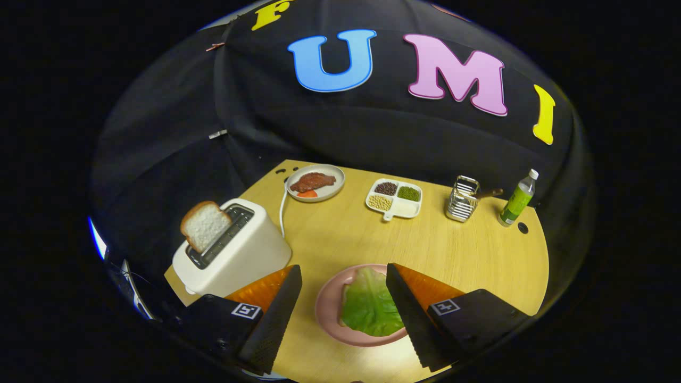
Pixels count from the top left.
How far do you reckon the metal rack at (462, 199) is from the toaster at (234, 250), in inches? 20.4 inches.
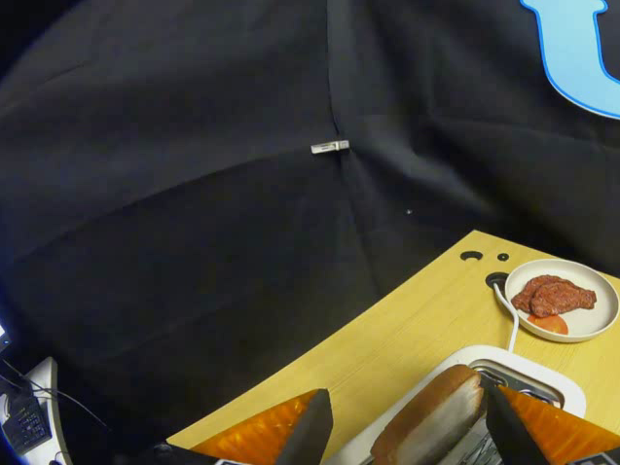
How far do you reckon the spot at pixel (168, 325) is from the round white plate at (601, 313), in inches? 36.0 inches.
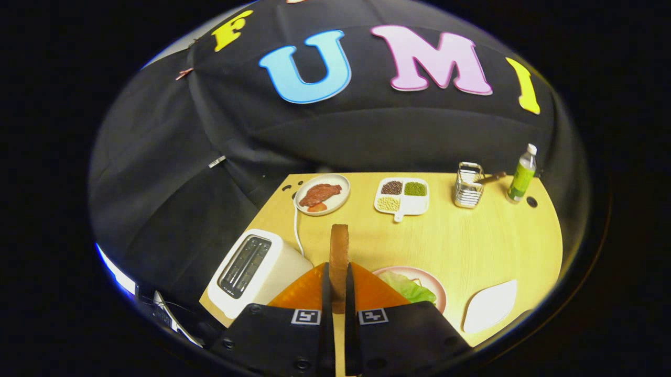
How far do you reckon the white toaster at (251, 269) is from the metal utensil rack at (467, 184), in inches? 20.3 inches.
